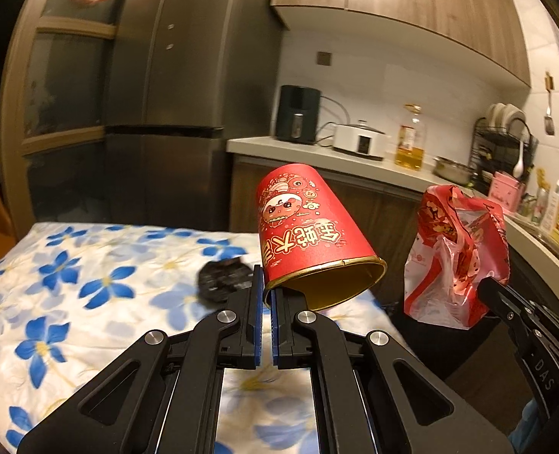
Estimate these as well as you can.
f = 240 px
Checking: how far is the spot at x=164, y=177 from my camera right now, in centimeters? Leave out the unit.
87.0
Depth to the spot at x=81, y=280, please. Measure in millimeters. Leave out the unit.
256
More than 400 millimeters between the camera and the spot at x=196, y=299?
nope
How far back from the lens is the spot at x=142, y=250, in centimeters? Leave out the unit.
37.0
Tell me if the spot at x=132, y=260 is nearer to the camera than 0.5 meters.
yep
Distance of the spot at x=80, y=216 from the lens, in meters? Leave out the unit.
0.939
